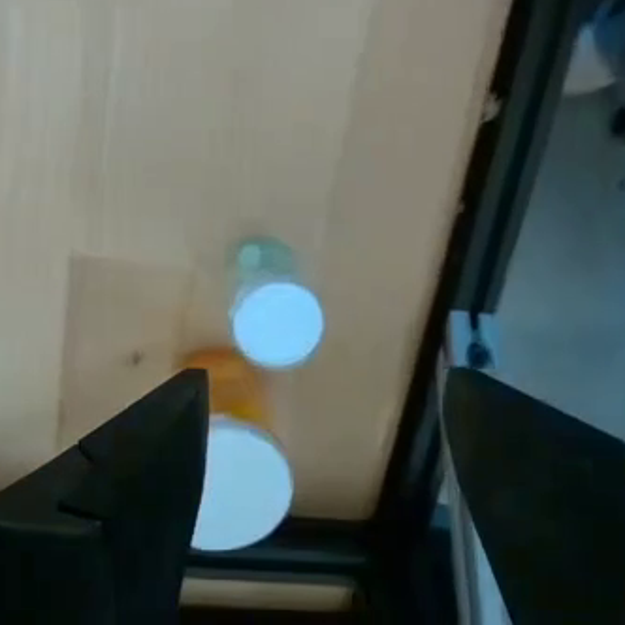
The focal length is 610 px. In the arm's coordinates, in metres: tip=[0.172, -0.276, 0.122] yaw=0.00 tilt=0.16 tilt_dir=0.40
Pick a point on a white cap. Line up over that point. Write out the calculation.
White cap: pixel (247, 475)
Where the gripper would land: (265, 288)
Offset right in the image ≈ -0.007 m
Offset up in the image ≈ -0.059 m
Image right, in the arm's axes = (cos(yaw), sin(yaw)) = (cos(0.00), sin(0.00)) = (1.000, 0.000)
Image up, in the arm's axes = (-sin(yaw), cos(yaw)) = (0.000, 1.000)
Move = offset right × image right + offset up × image up = -0.007 × (1.000, 0.000) + (-0.059) × (0.000, 1.000) = (-0.007, -0.059) m
Target = tip + move = (0.172, -0.276) + (-0.007, -0.059) = (0.165, -0.335) m
Distance to move = √((-0.007)² + (-0.059)²) = 0.059 m
Lined up before moving (within 0.02 m)? 0.059 ≥ 0.02, so no
